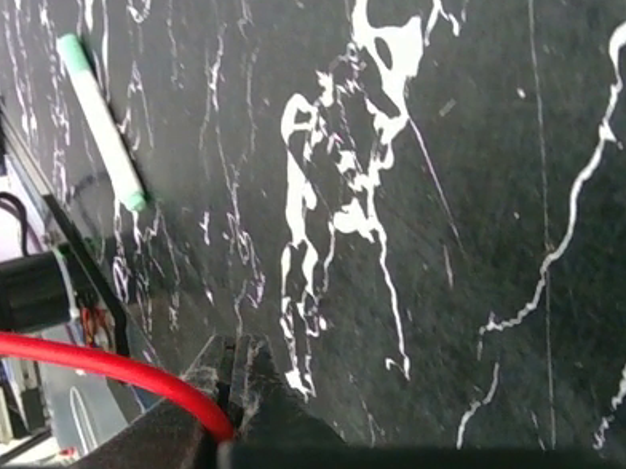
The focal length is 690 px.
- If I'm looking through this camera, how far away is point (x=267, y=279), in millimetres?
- About 262 mm.
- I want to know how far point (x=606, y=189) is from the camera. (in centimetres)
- About 13.1 cm.
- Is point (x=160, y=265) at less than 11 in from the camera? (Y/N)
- N.
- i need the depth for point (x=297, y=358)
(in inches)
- About 10.0 in.
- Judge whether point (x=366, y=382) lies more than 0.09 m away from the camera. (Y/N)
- Y.
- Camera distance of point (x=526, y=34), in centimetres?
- About 13.9 cm.
